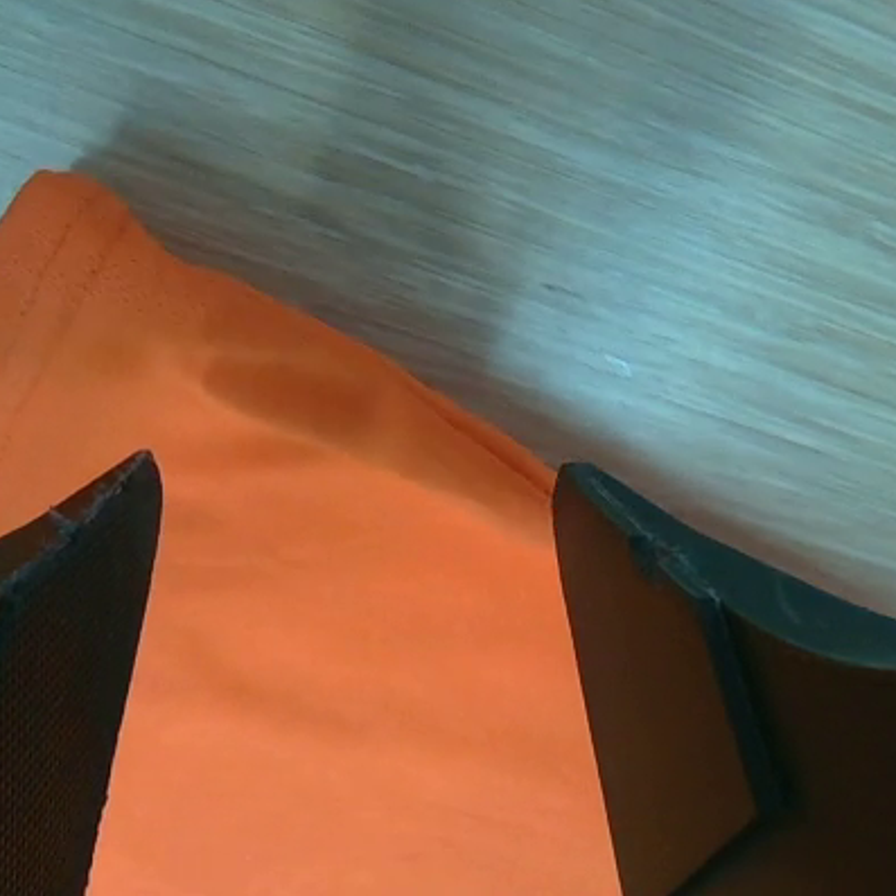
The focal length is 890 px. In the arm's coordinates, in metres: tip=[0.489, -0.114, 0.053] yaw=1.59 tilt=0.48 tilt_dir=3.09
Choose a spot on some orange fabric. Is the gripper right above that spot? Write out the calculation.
Orange fabric: at (353, 730)
Going straight down, the gripper lands at: (359, 402)
Offset right in the image ≈ -0.002 m
Offset up in the image ≈ -0.095 m
Image right, in the arm's axes = (cos(yaw), sin(yaw)) = (cos(1.59), sin(1.59)) = (-0.019, 1.000)
Image up, in the arm's axes = (-sin(yaw), cos(yaw)) = (-1.000, -0.019)
Move = offset right × image right + offset up × image up = -0.002 × (-0.019, 1.000) + (-0.095) × (-1.000, -0.019) = (0.095, 0.000) m
Target = tip + move = (0.489, -0.114) + (0.095, 0.000) = (0.584, -0.114) m
Distance to move = √(0.095² + 0.000²) = 0.095 m
Lined up (within 0.02 m)? 0.095 ≥ 0.02, so no
